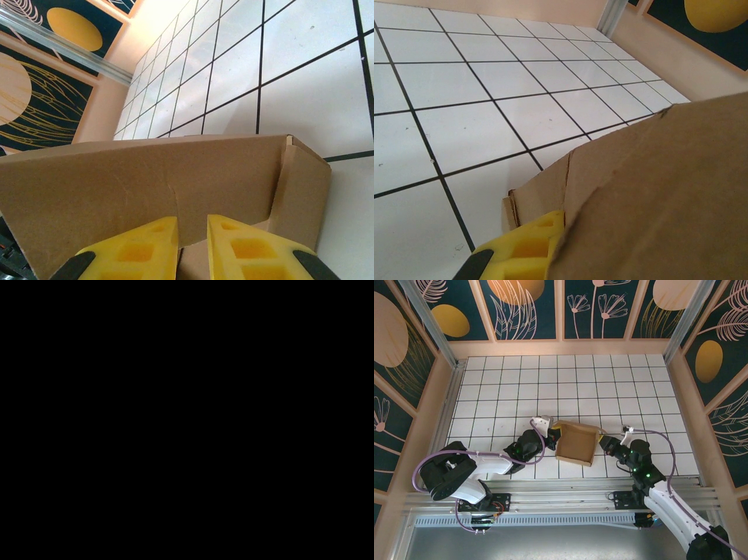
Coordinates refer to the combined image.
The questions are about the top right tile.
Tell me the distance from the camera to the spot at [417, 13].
0.426 m
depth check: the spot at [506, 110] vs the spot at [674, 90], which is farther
the spot at [674, 90]
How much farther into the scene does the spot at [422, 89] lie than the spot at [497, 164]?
0.042 m
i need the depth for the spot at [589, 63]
0.535 m
